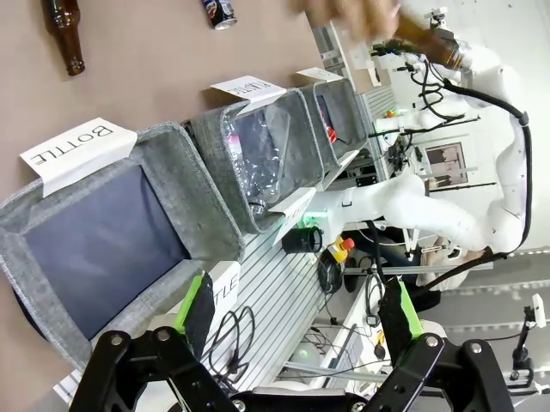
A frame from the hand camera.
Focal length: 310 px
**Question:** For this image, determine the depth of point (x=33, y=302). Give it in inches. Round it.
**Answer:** Estimated at 9 in.

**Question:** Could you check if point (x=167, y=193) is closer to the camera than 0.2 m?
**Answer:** nope

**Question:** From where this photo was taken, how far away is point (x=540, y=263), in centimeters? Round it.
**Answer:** Estimated at 227 cm.

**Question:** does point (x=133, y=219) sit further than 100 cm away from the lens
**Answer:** nope

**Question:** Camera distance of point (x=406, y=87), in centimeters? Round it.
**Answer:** It's 242 cm away.

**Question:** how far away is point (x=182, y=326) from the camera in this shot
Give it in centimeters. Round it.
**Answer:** Around 11 cm.

